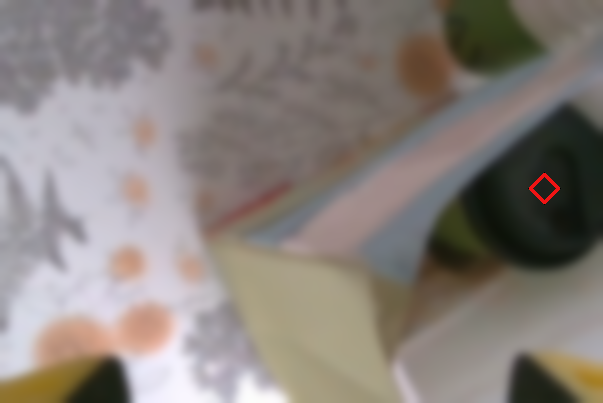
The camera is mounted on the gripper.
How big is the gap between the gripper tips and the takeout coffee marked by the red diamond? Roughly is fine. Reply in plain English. The Euclidean distance from the gripper fingertips to the takeout coffee marked by the red diamond is 0.21 m.
